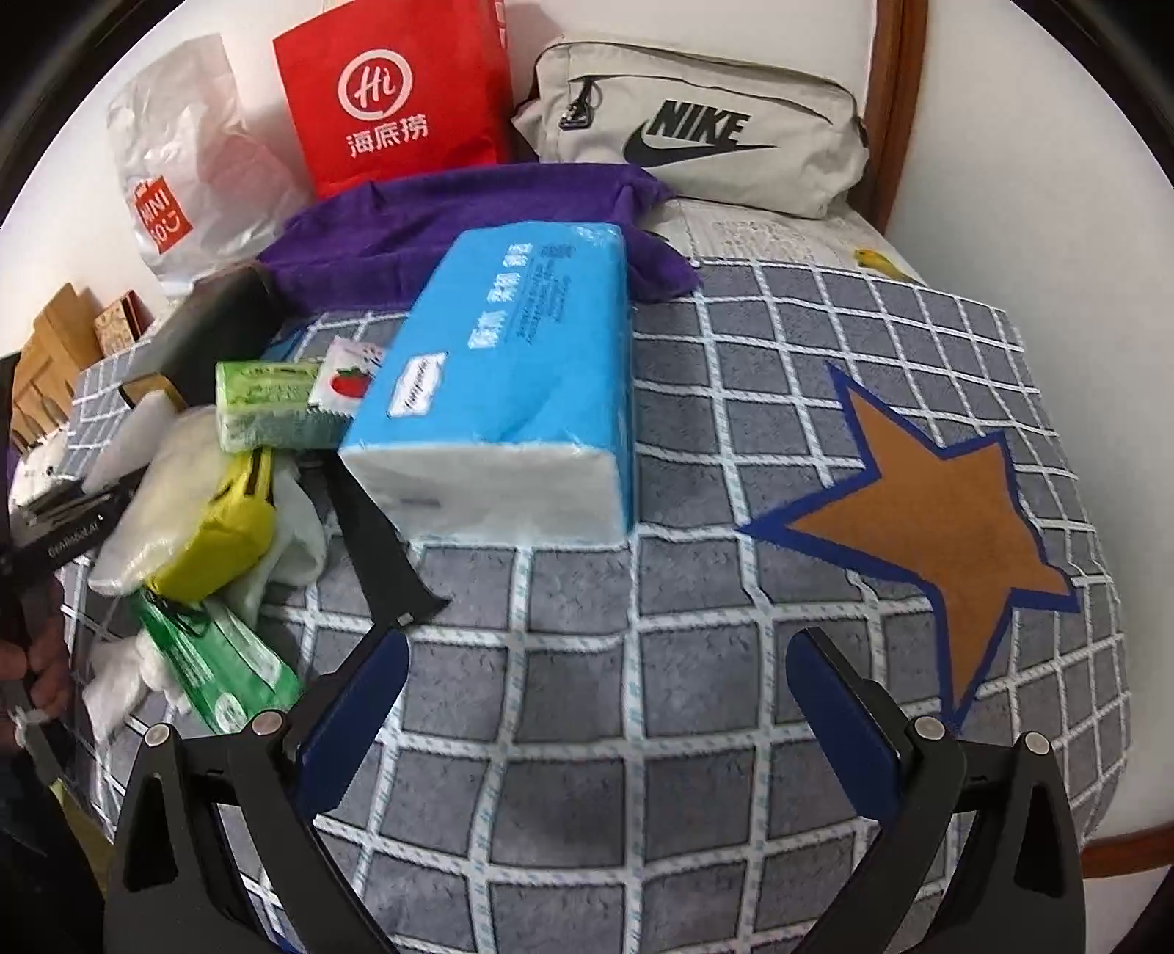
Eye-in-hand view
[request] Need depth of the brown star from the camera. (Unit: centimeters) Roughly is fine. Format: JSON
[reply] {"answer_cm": 16}
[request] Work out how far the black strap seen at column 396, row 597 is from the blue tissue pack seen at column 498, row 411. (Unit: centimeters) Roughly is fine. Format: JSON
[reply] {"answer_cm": 8}
